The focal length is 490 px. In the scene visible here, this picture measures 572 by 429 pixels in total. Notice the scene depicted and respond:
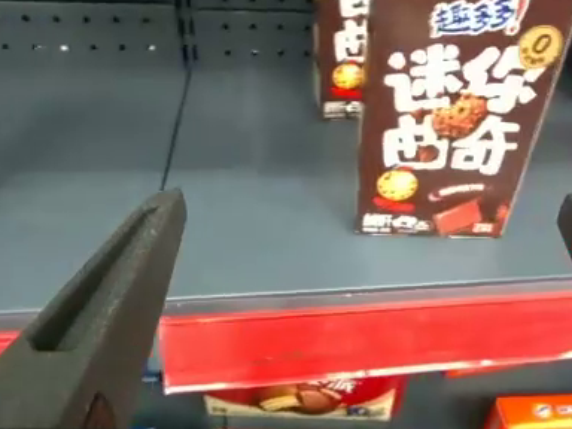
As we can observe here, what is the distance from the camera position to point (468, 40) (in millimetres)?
201

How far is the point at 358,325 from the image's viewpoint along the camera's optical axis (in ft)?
0.812

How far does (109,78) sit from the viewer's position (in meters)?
0.432

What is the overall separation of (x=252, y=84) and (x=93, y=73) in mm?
137

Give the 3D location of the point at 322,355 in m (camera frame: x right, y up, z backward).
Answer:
(0.019, -0.074, -0.253)

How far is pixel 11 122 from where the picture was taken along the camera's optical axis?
37.8 cm

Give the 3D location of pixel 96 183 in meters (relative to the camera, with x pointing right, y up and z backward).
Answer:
(-0.118, 0.019, -0.321)

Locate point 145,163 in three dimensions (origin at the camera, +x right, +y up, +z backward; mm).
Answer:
(-93, 34, -338)

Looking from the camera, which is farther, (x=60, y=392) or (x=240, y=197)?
(x=240, y=197)

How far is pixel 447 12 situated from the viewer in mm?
195

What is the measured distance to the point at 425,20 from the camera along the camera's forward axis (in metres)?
0.198

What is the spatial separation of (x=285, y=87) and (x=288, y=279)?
218mm

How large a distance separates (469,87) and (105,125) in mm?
269

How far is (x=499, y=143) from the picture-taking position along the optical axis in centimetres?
23.0

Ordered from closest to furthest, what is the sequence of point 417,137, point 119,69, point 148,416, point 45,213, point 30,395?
point 30,395 < point 417,137 < point 45,213 < point 119,69 < point 148,416

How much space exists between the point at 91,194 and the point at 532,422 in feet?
1.589

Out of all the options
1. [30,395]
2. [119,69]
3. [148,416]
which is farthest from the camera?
[148,416]

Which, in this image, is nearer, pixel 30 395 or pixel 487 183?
pixel 30 395

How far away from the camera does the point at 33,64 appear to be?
1.476ft

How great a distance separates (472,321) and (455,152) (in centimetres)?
9.1

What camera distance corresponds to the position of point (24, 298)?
25.0cm

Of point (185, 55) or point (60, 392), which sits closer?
point (60, 392)

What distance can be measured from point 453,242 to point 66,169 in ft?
0.819
